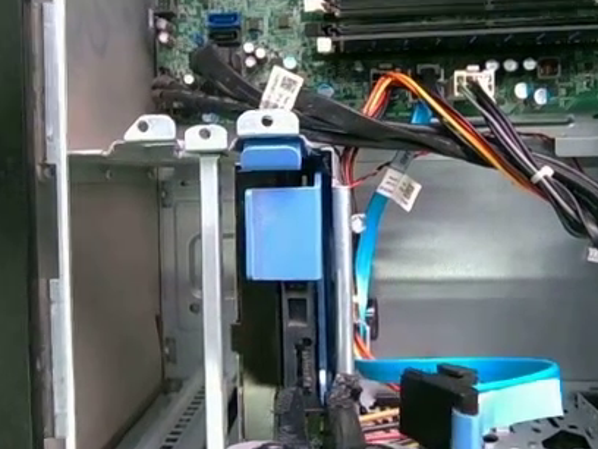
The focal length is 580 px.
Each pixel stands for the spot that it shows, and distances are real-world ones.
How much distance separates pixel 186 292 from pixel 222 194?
0.164 meters

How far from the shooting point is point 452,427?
0.118 meters

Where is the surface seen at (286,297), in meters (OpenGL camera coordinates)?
(-0.004, -0.021, -0.170)

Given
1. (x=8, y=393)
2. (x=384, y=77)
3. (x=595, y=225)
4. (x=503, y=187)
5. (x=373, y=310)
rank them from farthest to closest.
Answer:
1. (x=503, y=187)
2. (x=373, y=310)
3. (x=384, y=77)
4. (x=595, y=225)
5. (x=8, y=393)

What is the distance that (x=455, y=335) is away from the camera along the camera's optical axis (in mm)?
319

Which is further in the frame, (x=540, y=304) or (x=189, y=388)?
(x=540, y=304)

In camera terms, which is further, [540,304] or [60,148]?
[540,304]

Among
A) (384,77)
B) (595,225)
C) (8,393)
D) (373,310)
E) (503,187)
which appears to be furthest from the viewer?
(503,187)

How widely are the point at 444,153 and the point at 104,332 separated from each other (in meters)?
0.160

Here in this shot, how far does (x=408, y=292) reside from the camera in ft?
1.048

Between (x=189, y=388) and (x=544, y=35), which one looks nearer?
(x=544, y=35)

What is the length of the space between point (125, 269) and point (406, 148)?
0.453 feet

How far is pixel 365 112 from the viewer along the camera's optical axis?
0.838ft

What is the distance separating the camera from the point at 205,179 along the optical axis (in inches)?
6.62

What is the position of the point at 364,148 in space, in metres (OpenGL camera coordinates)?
(0.028, 0.033, -0.252)

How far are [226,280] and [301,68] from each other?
159mm

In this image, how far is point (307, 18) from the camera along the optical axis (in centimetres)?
29.5

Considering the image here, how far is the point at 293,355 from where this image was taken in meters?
0.172

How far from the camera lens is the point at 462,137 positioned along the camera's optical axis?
24.5 centimetres

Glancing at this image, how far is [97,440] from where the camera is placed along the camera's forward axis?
0.221 meters

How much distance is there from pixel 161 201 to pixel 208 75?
0.301 feet

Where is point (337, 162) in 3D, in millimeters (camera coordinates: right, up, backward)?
(12, 20, -182)

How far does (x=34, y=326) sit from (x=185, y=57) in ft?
0.604
